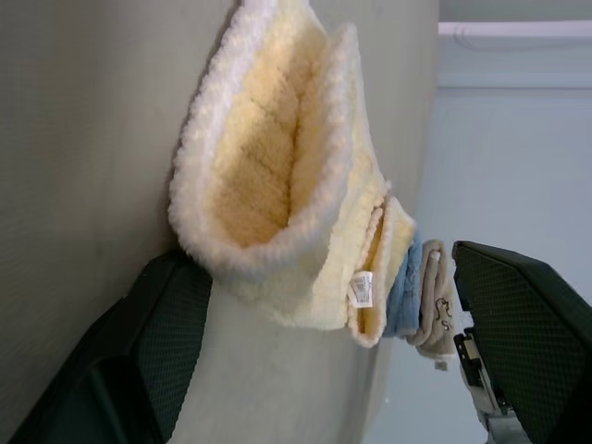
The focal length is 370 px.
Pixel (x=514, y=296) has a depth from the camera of 2.9 inches.
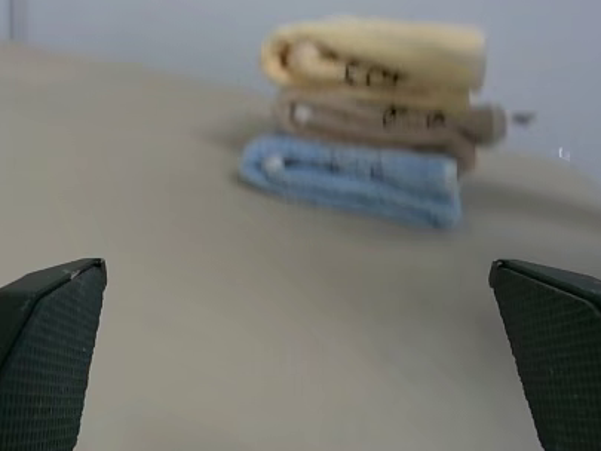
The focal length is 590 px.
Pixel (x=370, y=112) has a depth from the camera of 17.0 inches.
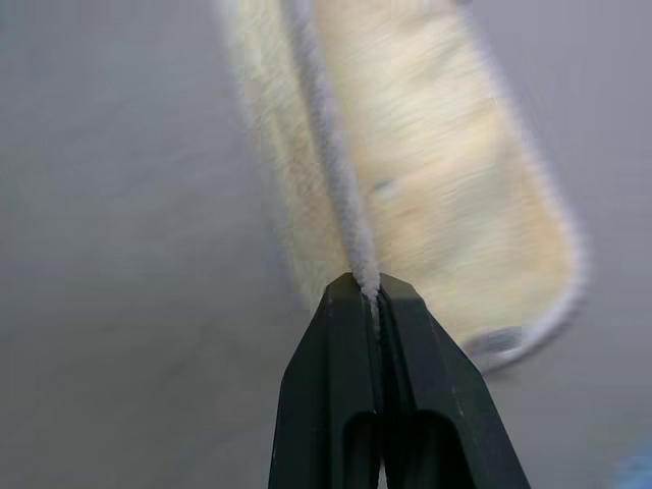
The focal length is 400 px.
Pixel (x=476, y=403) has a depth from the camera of 2.4 inches.
